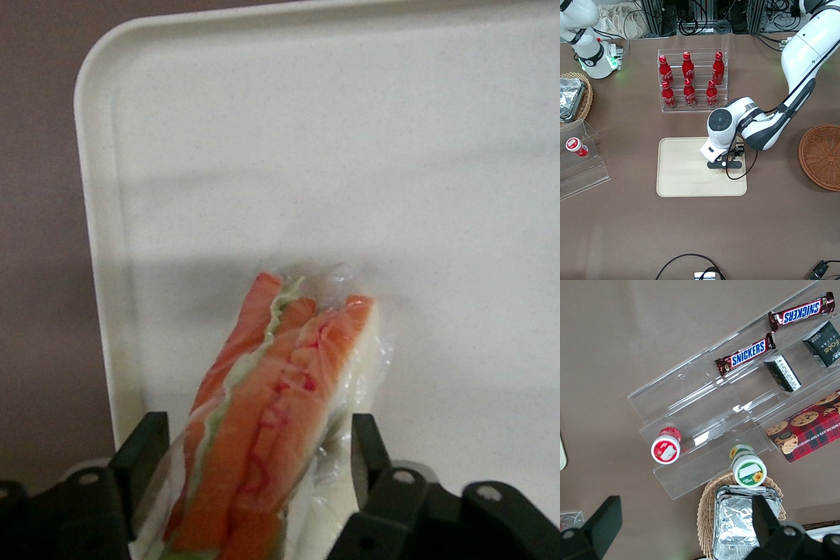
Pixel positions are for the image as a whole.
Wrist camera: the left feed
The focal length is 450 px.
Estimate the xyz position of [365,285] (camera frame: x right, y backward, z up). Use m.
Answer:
(0.037, -0.194, -0.002)

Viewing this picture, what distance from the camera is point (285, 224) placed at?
195 mm

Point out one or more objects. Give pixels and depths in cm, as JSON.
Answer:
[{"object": "sandwich", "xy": [269, 416], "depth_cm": 13.0}]

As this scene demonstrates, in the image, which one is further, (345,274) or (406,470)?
(345,274)

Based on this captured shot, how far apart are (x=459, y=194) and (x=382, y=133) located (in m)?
0.040

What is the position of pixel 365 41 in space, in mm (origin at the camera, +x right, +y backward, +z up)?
(34, -179, 95)

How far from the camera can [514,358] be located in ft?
0.621

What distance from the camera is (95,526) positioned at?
8.9cm

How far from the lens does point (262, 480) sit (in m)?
0.116

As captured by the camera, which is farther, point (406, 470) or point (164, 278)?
point (164, 278)

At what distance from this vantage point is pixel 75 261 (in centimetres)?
21.6

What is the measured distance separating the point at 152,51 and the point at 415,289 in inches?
5.87

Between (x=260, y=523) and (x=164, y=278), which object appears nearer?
(x=260, y=523)

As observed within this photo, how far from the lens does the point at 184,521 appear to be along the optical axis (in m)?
0.111

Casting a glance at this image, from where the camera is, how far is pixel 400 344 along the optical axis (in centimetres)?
19.6

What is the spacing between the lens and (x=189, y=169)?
0.198 m

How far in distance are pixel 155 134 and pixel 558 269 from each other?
0.586 ft

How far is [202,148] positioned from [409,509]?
0.157m
